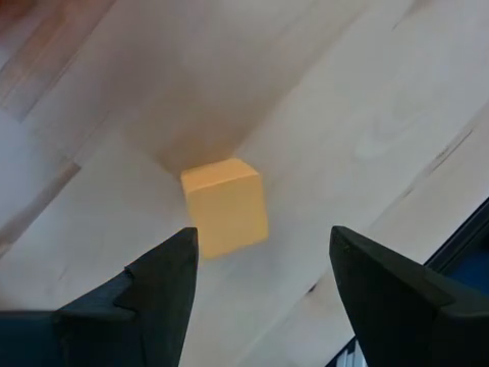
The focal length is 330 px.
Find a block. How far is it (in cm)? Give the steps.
Position in the image: (221, 185)
Edges: (190, 216), (264, 197)
Span in pixels = sqrt((264 - 190)^2 + (216 - 197)^2) = 76 px
Actual span ≈ 2.9 cm
Distance = focal length * actual span / span in pixels = 330 * 2.9 / 76 = 12.6 cm
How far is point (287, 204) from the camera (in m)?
0.17
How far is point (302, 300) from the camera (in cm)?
18.8
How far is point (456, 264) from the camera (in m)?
0.21
